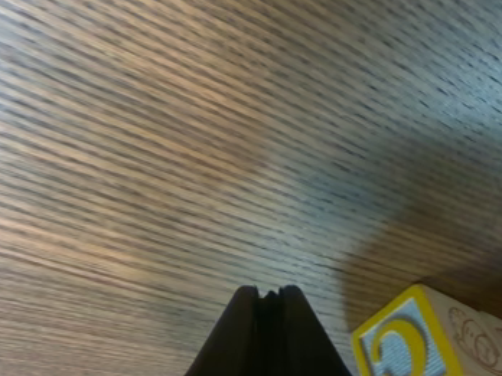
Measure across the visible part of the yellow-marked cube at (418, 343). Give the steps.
Actual size: about 4.1 cm
Endpoints: (354, 343), (496, 343)
Size in the image = 496 - 354 = 142 px
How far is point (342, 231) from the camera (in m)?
0.120
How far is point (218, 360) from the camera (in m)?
0.063
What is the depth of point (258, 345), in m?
0.076
